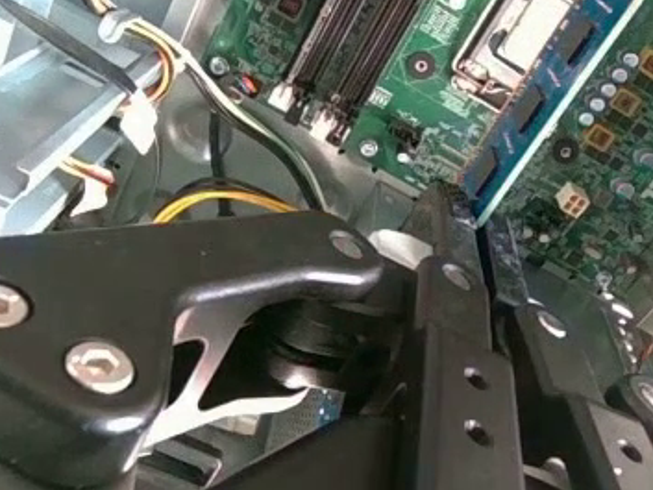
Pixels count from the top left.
Is the distance from the camera to the processor socket at x=526, y=19 greater than the distance to pixel x=511, y=418? True or false?
True
Report the depth value at pixel x=291, y=254. (Unit: centimetres) Number only.
11.0
Pixel x=444, y=45 is how far from the camera (centimetres)? Number only.
30.4
Depth to pixel x=56, y=233, please. (Unit: centimetres) Number only.
9.3
Quick check: how far is pixel x=298, y=265 from the processor socket at x=526, y=19 (centimetres)? Number only.
22.0
What's the range from the camera to pixel x=298, y=265 (centimetres)? Number only.
10.8
How far apart are pixel x=444, y=45 and pixel x=511, y=418 in real space, point to point (centimetres)? Number only.
24.0
